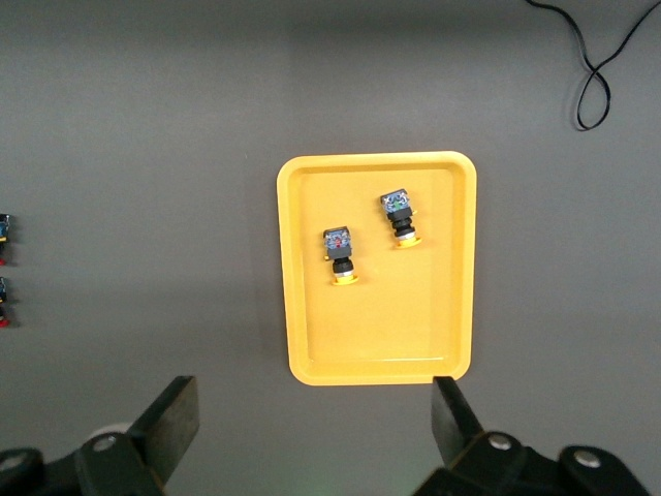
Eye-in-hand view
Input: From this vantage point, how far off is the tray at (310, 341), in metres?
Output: ~0.608 metres
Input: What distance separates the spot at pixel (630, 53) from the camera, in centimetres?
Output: ~51.6 centimetres
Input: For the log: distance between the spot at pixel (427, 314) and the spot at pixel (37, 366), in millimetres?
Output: ~622 millimetres
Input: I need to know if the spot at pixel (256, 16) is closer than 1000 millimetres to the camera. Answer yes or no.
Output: Yes
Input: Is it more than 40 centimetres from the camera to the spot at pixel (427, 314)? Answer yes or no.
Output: Yes
